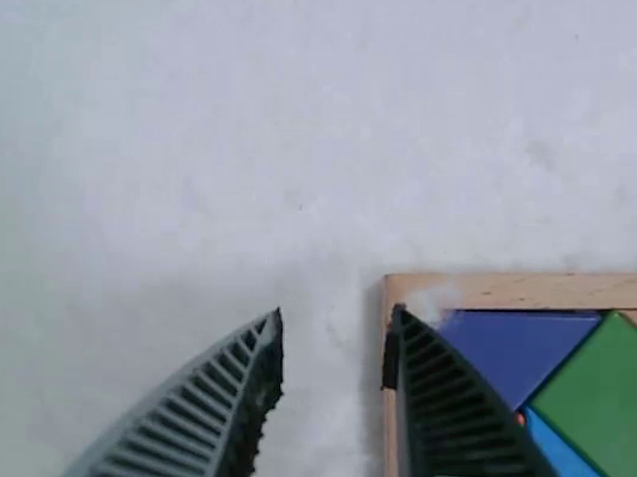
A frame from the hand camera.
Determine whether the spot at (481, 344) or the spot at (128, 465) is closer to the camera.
spot at (128, 465)
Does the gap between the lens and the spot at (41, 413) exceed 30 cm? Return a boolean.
false
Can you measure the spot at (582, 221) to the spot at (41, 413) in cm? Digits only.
15.2
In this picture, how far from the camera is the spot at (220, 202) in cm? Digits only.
15.1
